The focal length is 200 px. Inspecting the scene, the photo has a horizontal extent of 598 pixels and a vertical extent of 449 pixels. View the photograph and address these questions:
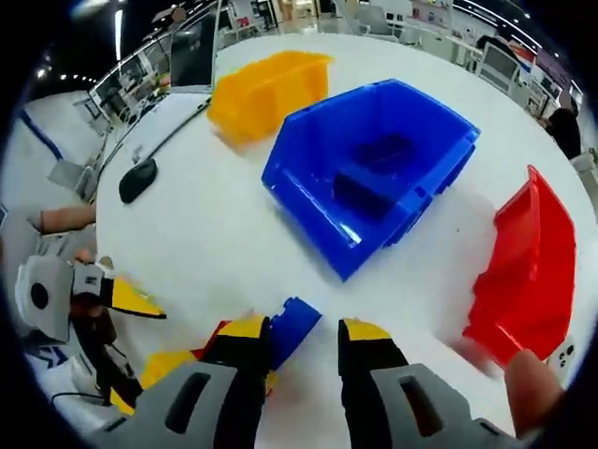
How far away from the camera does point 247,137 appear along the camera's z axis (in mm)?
244

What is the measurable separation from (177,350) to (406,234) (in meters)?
0.250

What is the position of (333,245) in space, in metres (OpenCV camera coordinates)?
(0.019, 0.012, 0.127)

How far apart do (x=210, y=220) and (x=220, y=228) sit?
19 mm

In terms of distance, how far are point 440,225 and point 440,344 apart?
11.1 cm

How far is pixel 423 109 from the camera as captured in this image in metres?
0.141

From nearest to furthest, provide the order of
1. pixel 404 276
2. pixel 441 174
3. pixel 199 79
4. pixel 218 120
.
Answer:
pixel 441 174 → pixel 404 276 → pixel 218 120 → pixel 199 79

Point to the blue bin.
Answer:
[373,168]

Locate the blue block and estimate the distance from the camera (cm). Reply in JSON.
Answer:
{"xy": [292, 327], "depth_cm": 11.4}

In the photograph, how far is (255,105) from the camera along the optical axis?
200 mm

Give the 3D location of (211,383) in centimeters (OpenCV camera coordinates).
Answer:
(-2.9, 5.0, 4.3)

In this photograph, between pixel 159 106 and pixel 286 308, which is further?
pixel 159 106

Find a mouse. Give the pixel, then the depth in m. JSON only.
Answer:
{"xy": [137, 179], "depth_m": 0.235}

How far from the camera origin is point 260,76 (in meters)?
0.247

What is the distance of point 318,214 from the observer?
132 millimetres

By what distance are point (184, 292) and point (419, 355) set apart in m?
0.225

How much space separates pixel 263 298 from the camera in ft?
0.511

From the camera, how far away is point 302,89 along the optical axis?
220mm

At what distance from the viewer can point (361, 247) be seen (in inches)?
4.37

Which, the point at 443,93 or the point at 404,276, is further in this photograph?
the point at 443,93
